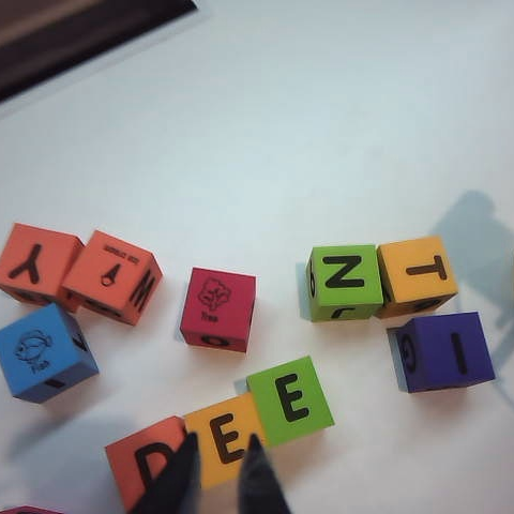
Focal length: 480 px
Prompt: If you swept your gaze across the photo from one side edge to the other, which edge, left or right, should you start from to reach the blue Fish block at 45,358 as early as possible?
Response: left

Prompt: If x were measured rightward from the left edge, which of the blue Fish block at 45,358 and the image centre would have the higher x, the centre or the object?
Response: the centre

